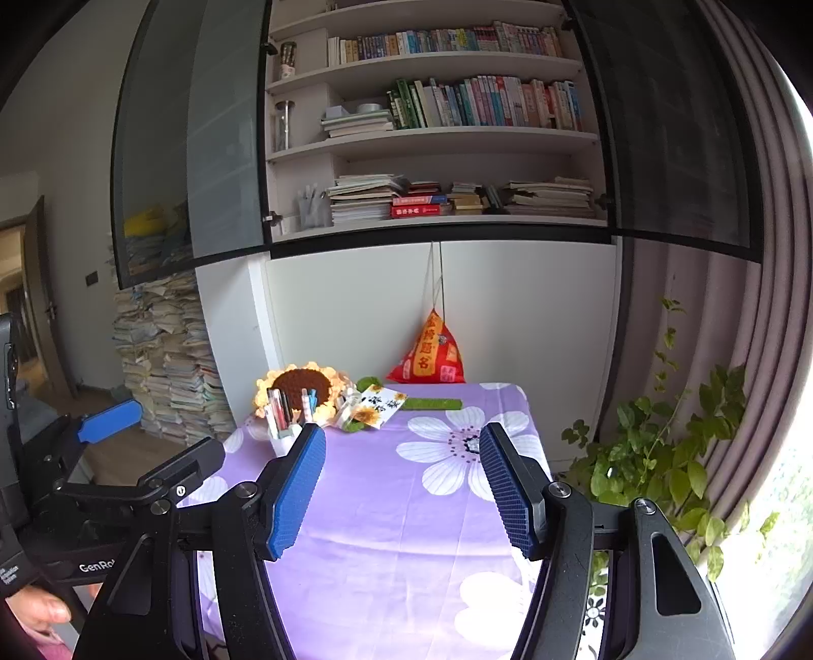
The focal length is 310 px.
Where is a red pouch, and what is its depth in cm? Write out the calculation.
Pixel: (433, 360)
Edge pixels: (413, 345), (464, 380)
Span in the image = √((464 - 413)² + (380 - 345)²) = 62 px
Real span ≈ 15.8 cm
Distance from the camera = focal length × real span / span in the image = 310 × 15.8 / 62 = 79.0 cm
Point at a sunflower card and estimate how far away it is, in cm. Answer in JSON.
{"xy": [379, 402], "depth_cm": 59.9}
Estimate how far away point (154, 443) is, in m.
1.247
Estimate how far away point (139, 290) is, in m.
1.014
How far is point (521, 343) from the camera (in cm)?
86.0
